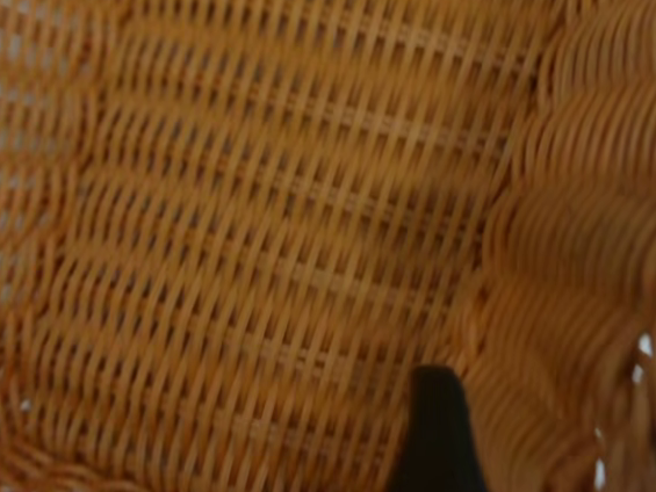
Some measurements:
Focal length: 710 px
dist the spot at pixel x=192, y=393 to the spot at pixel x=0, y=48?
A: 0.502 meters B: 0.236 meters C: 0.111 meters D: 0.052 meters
C
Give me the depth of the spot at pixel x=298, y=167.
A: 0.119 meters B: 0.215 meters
B
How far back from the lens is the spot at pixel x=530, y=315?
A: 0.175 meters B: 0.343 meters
A
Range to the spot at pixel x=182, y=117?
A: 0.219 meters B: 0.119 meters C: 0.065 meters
A
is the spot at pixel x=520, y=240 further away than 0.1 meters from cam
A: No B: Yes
B
